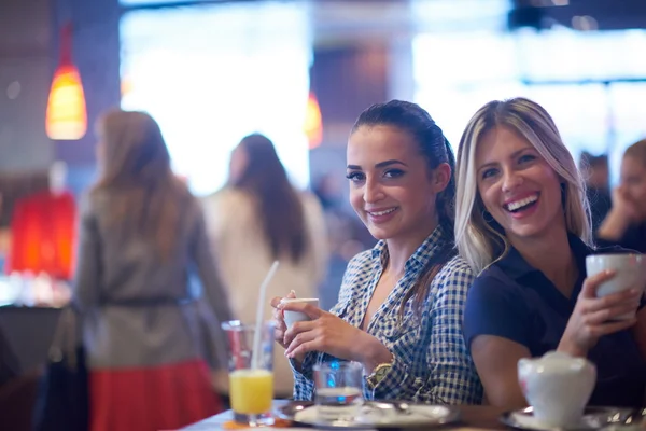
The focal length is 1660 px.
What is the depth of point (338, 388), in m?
2.351
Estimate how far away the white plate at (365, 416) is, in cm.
235.4
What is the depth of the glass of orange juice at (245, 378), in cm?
238.5
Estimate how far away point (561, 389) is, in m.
2.271
